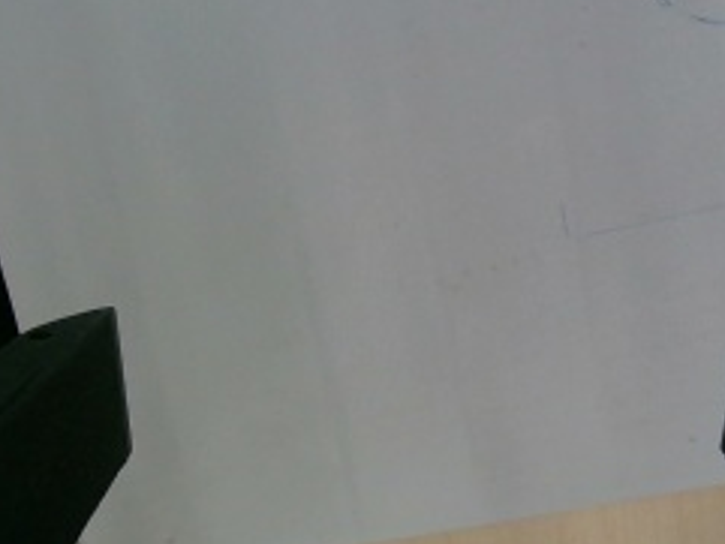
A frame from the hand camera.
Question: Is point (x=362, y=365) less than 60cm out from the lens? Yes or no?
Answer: yes

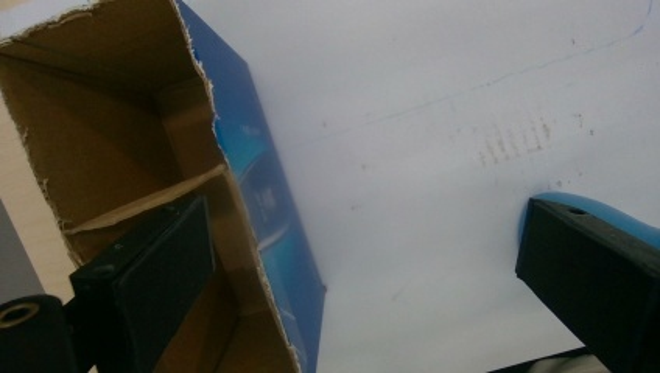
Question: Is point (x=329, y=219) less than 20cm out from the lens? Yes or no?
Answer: no

